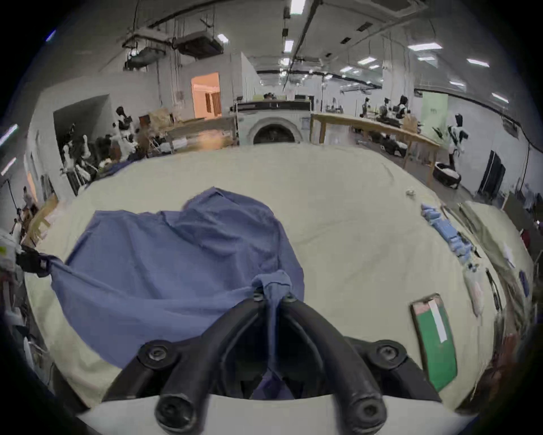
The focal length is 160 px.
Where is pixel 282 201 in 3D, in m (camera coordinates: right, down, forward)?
(0.025, -0.038, 0.370)

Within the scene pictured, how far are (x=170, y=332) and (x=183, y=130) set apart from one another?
1625 mm

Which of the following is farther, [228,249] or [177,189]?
[177,189]

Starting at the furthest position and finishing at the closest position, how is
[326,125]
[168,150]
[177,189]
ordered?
[168,150] > [326,125] > [177,189]

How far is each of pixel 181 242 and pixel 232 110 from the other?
268.5cm

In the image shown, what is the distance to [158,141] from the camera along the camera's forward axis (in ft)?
10.807

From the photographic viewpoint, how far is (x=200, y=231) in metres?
0.226

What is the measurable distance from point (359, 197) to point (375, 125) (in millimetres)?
1144

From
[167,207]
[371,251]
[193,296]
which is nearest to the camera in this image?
[193,296]

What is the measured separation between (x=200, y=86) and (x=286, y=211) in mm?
6806

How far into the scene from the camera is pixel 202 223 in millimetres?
238

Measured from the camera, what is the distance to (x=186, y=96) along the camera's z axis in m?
4.304

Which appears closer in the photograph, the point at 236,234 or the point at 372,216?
the point at 236,234

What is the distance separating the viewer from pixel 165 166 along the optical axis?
2.197 feet

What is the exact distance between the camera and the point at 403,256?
22.8 cm

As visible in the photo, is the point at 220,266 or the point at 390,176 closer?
the point at 220,266

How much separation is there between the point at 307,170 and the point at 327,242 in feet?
1.043

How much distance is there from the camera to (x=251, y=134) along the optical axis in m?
1.183

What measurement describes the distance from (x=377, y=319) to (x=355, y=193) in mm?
331

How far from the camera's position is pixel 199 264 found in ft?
0.614

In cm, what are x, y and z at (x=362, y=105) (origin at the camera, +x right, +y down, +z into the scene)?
(341.8, -421.6, 442.8)

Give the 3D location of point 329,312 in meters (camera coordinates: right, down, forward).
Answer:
(0.074, 0.120, 0.173)

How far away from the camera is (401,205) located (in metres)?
0.355
